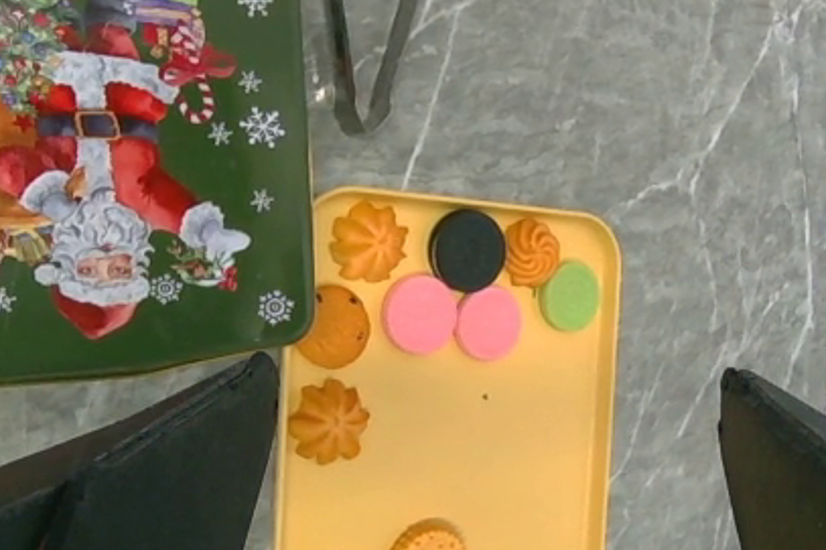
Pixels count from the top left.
Query: Work out how far the gripper fingertips are from the tray at (496, 449). Give it in millimeters. Answer in JSON.
Result: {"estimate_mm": 343}
